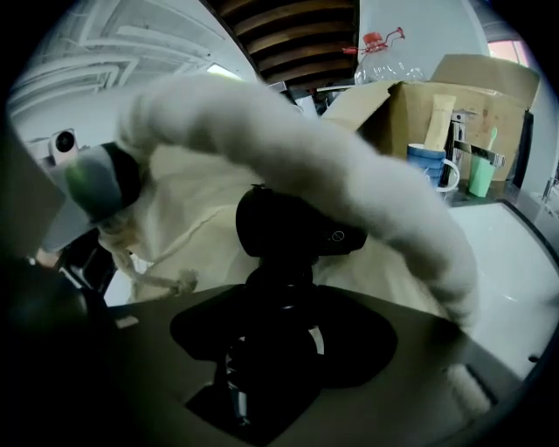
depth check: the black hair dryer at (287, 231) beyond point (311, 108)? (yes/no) No
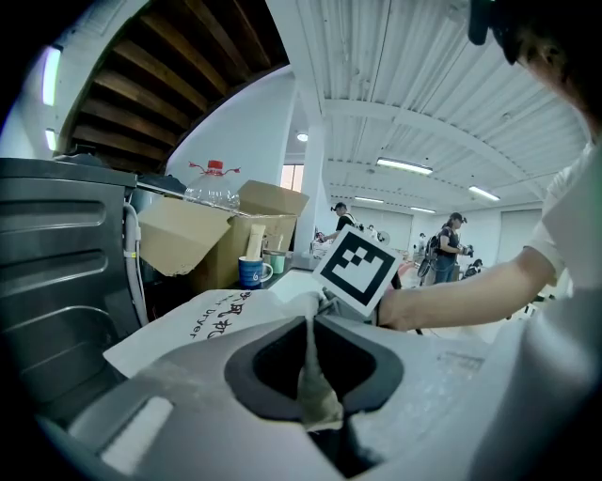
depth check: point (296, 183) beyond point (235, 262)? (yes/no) Yes
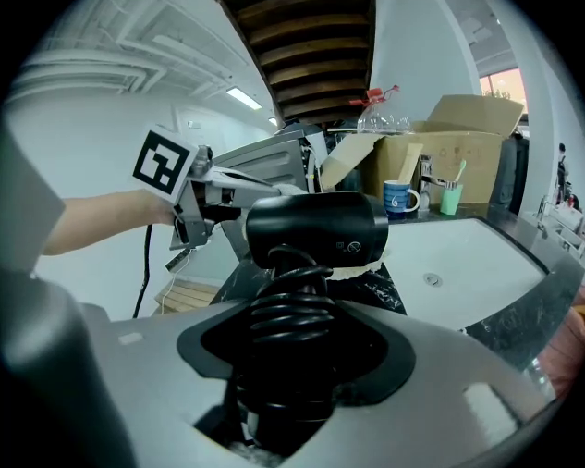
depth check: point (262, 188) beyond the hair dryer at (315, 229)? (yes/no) Yes
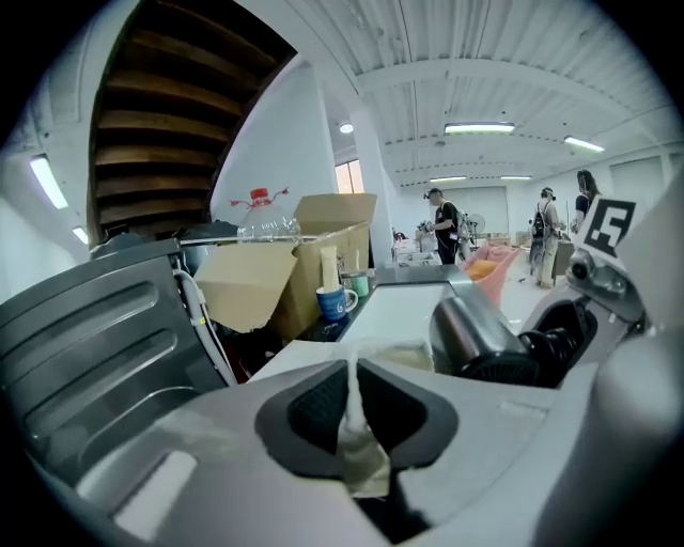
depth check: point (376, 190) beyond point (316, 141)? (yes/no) Yes
